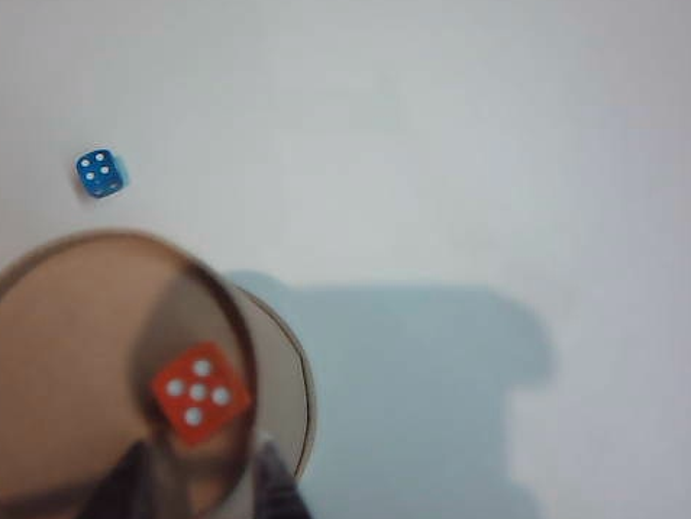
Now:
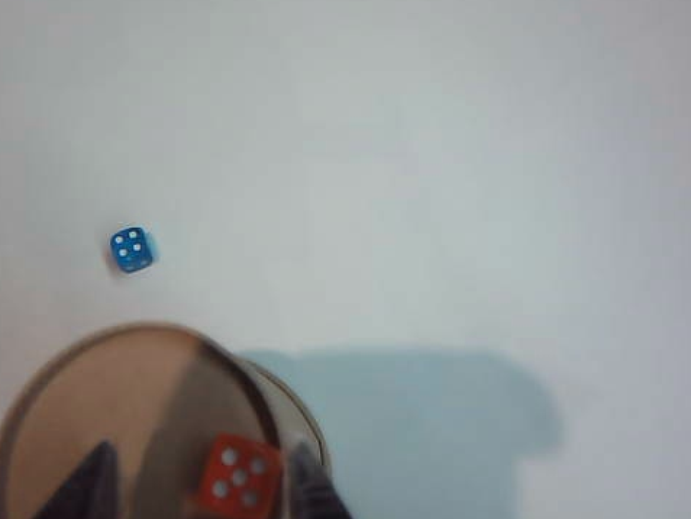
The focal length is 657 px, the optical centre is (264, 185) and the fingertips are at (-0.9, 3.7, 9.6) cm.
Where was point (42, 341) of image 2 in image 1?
[2, 254]
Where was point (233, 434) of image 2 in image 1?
[201, 342]
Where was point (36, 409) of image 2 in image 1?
out of view
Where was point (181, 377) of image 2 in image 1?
[148, 286]
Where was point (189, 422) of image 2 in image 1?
[153, 329]
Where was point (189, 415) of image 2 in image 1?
[154, 323]
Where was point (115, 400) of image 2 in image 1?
[77, 308]
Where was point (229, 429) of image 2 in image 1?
[197, 337]
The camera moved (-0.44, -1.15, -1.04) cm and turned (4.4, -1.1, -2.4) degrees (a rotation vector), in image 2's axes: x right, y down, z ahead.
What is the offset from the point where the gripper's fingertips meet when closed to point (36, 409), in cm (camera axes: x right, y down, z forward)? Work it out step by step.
Same point in image 1: out of view, so can't triangulate
Estimated depth: about 12.2 cm
Right of the camera = (x - centre x) * depth / focal length = (36 - 264) * 12.2 / 657 = -4.2 cm
Down from the camera = (y - centre y) * depth / focal length = (409 - 185) * 12.2 / 657 = 4.2 cm
Offset = (right, down, depth) - fingertips = (-4.2, 4.2, 12.2) - (-0.9, 3.7, 9.6) = (-3.3, 0.5, 2.6) cm
Is that point where the fingertips would close? no
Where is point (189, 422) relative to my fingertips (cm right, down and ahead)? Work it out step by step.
Same point in image 1: (153, 329)
Lens distortion: small
Corrected for the turn = (153, 329) rotated by (-4.4, 1.1, 2.4) degrees = (157, 378)
Disparity in y = 378 - 422 = -44 px
Pixels from centre = 378 - 185 = 193 px
Depth = (focal length * move down - pixels from centre * move ahead) / disparity = (657 * (-1.15) - 193 * (-1.04)) / (-44) = (-755.55 - (-200.72)) / (-44) = -554.83 / (-44) = 12.6 cm
Right of the camera = (x - centre x) * depth / focal length = (189 - 264) * 12.6 / 657 = -1.4 cm
Down from the camera = (y - centre y) * depth / focal length = (422 - 185) * 12.6 / 657 = 4.5 cm
Offset = (right, down, depth) - fingertips = (-1.4, 4.5, 12.6) - (-0.9, 3.7, 9.6) = (-0.5, 0.8, 3.0) cm
Is that point where the fingertips would close? no
